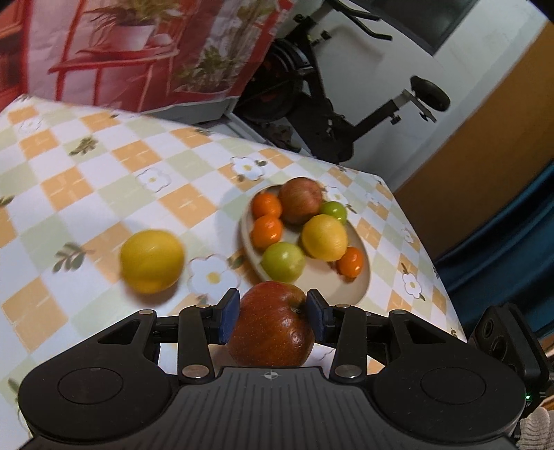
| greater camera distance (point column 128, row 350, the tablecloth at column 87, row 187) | tablecloth at column 87, row 187 |
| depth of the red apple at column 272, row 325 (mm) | 137 |
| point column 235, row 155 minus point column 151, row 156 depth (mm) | 89 |
